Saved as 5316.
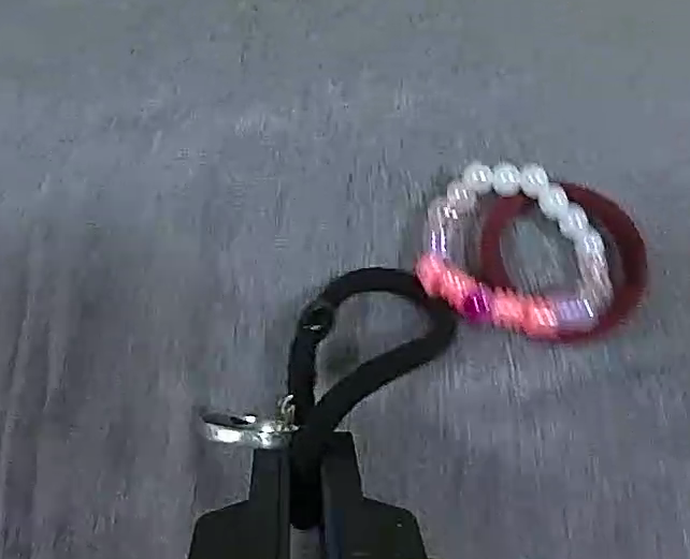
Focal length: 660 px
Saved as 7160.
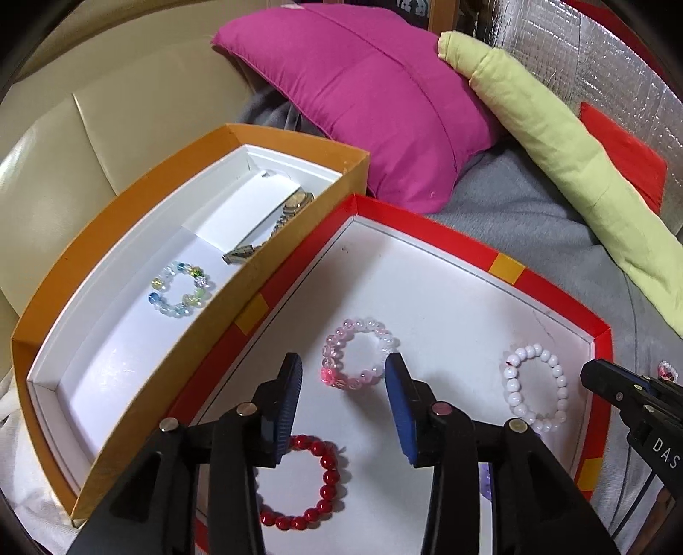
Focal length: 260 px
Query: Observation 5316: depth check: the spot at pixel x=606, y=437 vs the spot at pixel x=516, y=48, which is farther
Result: It's the spot at pixel x=516, y=48.
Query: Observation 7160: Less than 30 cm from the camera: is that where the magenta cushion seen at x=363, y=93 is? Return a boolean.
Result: true
